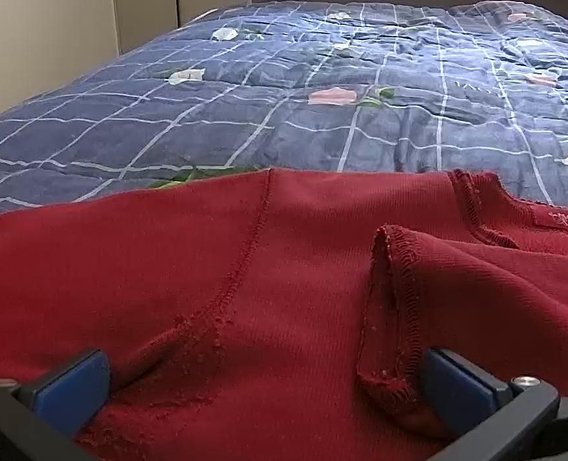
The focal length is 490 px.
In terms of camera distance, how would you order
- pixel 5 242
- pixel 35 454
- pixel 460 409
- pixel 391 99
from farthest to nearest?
pixel 391 99, pixel 5 242, pixel 460 409, pixel 35 454

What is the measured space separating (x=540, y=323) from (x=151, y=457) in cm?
12.5

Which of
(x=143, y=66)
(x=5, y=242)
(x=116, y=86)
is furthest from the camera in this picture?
(x=143, y=66)

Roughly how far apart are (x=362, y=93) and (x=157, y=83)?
7.93 inches

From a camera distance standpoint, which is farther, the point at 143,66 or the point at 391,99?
the point at 143,66

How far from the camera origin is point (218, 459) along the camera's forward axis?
119 mm

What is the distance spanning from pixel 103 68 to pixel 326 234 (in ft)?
1.589

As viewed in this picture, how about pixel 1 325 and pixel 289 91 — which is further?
pixel 289 91

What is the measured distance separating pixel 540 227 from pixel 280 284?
0.486 feet

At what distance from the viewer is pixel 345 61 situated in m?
0.520

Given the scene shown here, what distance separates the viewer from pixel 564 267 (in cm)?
17.9

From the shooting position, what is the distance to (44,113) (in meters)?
0.392

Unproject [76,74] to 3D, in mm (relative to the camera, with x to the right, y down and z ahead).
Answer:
(-696, -529, 1474)

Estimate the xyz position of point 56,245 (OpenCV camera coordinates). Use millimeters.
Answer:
(-97, 6, 192)

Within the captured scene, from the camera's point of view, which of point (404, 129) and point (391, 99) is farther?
point (391, 99)

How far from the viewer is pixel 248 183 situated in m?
0.246

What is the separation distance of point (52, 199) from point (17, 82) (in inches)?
48.47

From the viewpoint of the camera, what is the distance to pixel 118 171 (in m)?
0.290

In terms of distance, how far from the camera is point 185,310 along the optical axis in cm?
16.4

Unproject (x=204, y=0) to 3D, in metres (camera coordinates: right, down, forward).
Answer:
(-0.271, -0.804, 1.545)

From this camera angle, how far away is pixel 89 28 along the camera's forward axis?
58.64 inches

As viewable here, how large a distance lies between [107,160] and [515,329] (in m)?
0.260

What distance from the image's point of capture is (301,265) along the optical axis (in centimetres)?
19.2
